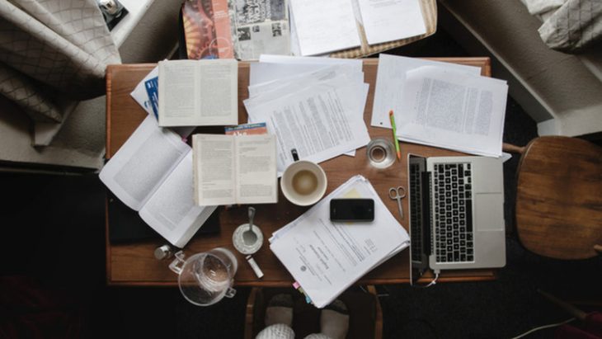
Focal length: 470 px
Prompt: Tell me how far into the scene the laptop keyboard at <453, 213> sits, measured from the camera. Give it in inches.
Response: 52.0 in

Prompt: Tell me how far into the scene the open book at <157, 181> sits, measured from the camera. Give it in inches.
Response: 52.0 in

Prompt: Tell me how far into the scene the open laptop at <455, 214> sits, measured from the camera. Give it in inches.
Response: 52.0 in

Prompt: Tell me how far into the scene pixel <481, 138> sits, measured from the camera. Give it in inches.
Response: 52.2 in

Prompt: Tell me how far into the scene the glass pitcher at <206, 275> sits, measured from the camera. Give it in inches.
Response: 50.5 in

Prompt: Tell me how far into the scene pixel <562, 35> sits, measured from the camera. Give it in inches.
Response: 50.1 in

